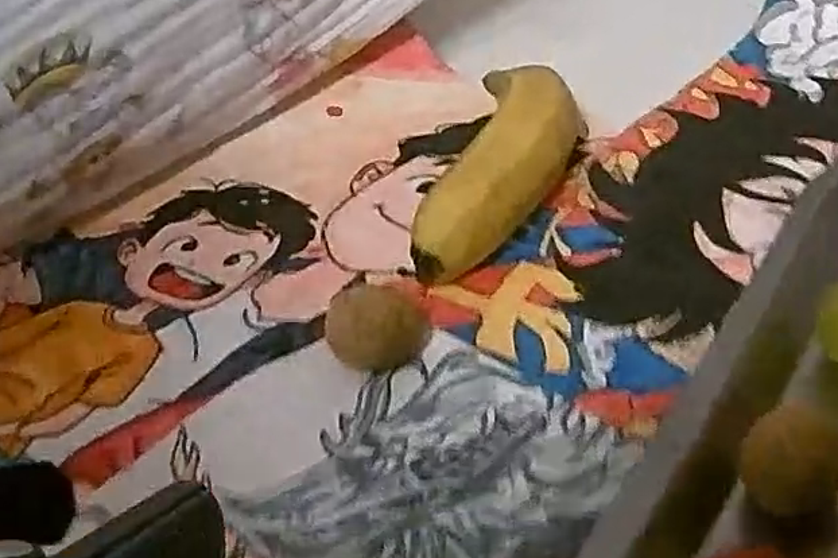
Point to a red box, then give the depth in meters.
Can't see any red box.
Grasp planning: width of the small brown round fruit at (375, 325)?
About 0.031 m.
